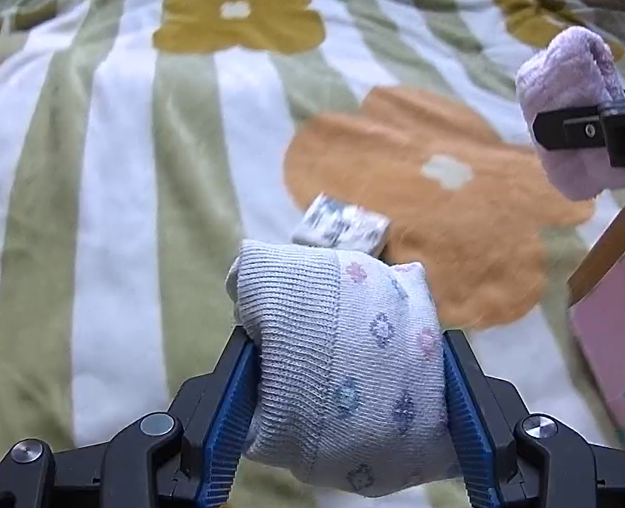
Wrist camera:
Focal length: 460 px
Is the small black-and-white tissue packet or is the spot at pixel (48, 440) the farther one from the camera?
small black-and-white tissue packet
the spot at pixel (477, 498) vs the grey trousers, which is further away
Not in the image.
